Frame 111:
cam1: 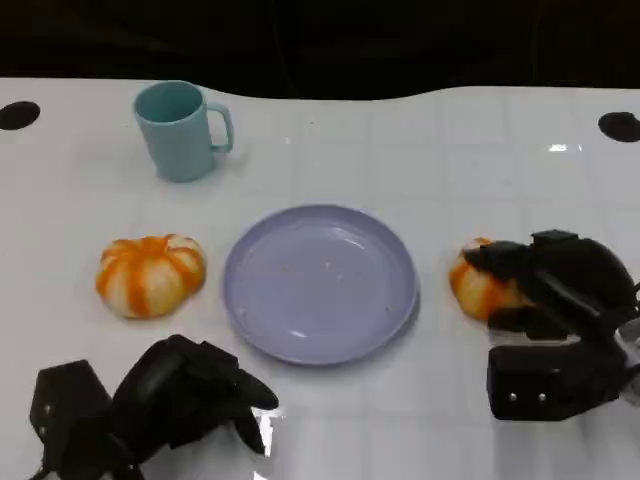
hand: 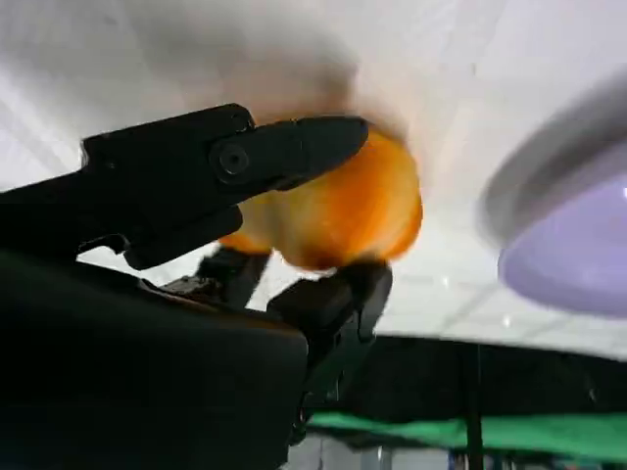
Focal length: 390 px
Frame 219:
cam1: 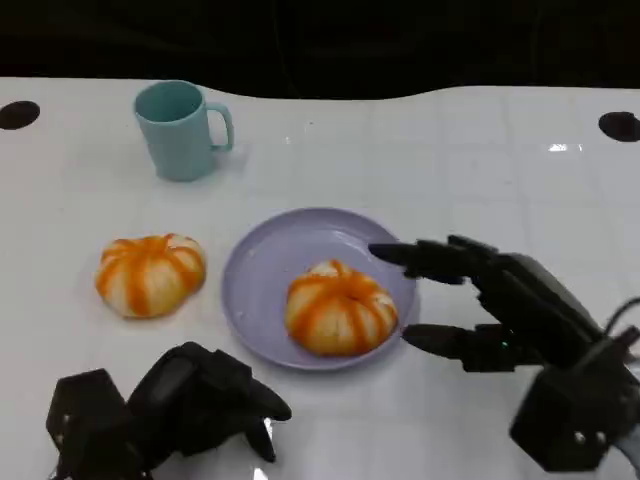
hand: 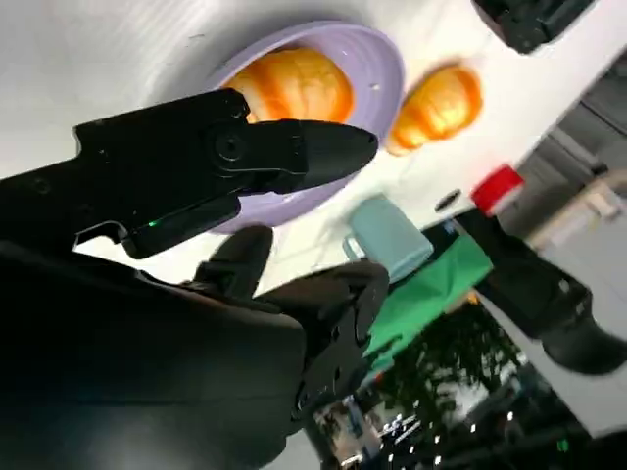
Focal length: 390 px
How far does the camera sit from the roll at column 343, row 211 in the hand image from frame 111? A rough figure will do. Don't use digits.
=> Twelve centimetres
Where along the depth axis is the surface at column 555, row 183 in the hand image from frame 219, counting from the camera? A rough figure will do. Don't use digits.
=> Two hundred three centimetres
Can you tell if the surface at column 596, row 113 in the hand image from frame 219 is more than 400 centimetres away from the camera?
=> No
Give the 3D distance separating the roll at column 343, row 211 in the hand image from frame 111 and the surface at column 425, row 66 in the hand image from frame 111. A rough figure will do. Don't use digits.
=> Five centimetres
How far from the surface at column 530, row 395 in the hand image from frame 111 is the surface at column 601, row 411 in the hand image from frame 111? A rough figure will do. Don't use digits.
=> Twelve centimetres
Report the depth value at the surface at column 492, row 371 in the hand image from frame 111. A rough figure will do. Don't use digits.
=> Seventy-one centimetres
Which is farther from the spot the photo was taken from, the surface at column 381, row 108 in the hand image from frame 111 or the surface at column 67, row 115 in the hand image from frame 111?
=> The surface at column 67, row 115 in the hand image from frame 111
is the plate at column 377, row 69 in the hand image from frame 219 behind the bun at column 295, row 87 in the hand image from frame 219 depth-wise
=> Yes
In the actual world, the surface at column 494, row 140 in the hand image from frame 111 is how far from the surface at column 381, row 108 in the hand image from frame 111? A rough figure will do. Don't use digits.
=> Four centimetres
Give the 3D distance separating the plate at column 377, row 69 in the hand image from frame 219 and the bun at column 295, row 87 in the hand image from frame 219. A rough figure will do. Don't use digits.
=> Ten centimetres
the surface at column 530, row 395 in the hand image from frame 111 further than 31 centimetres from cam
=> Yes
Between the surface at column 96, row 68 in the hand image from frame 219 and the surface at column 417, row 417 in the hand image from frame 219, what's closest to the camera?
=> The surface at column 96, row 68 in the hand image from frame 219
